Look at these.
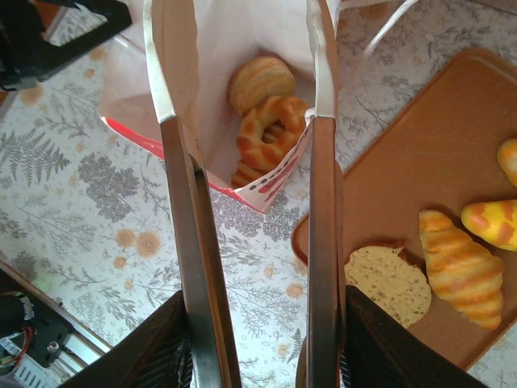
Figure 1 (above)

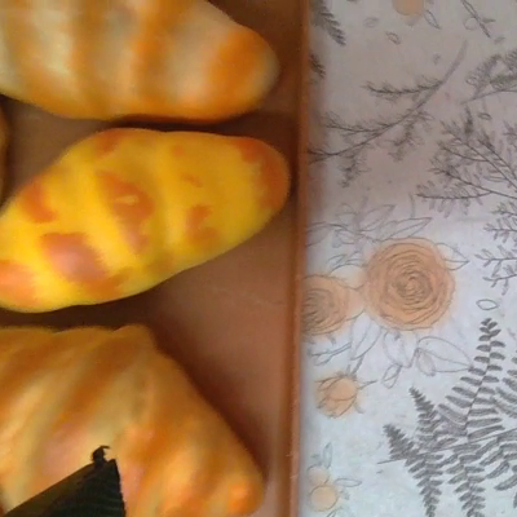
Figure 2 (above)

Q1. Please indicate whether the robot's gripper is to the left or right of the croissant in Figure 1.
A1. Left

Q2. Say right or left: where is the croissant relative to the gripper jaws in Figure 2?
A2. Left

